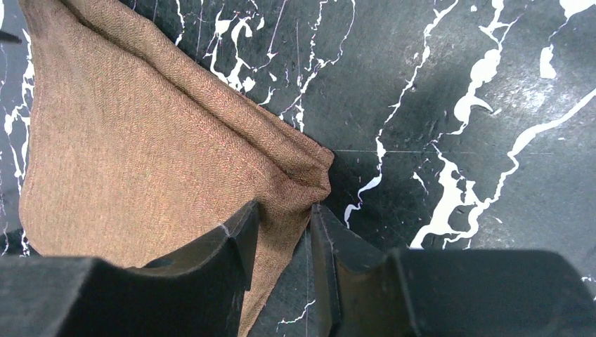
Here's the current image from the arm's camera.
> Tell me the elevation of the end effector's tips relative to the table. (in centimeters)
about 2.0 cm
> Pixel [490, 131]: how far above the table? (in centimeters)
about 0.0 cm
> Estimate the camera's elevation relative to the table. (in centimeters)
about 14.4 cm
